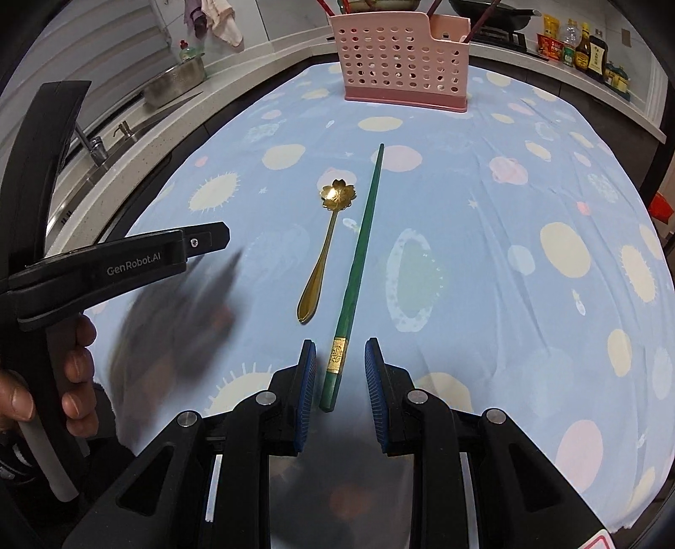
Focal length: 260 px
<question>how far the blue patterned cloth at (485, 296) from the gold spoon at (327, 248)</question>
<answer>10.9cm</answer>
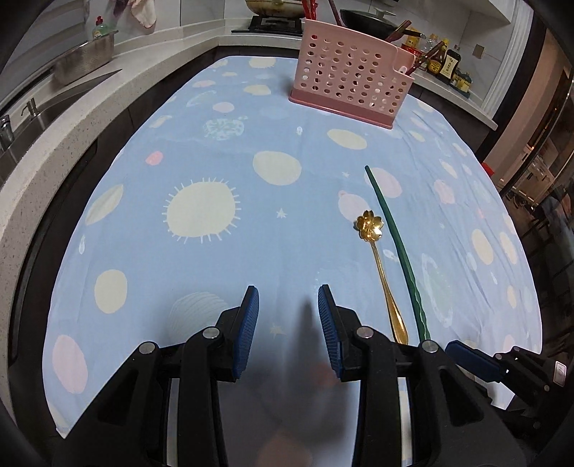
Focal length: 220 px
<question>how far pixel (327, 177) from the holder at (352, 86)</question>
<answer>18.3cm</answer>
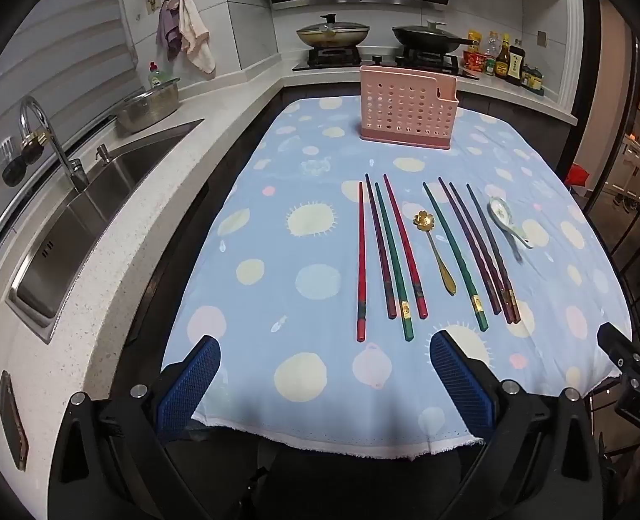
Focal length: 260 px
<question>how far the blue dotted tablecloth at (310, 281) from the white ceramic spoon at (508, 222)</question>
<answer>28.9cm</answer>
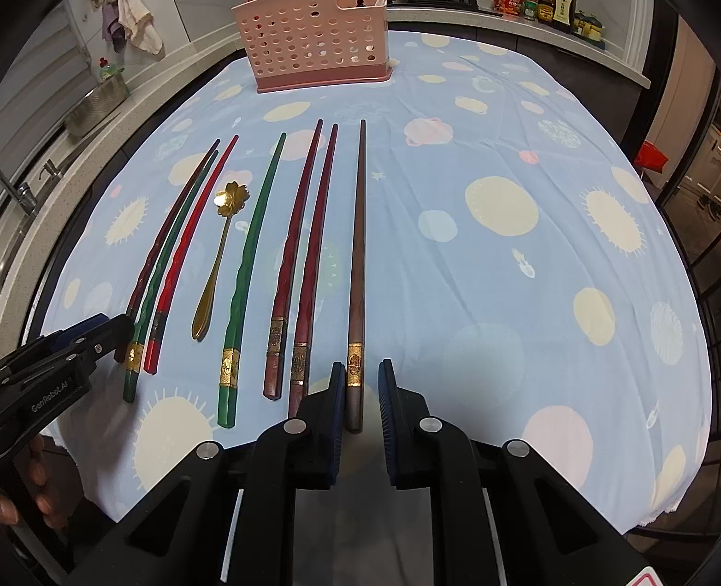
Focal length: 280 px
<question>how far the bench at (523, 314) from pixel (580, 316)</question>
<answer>3.9cm</answer>
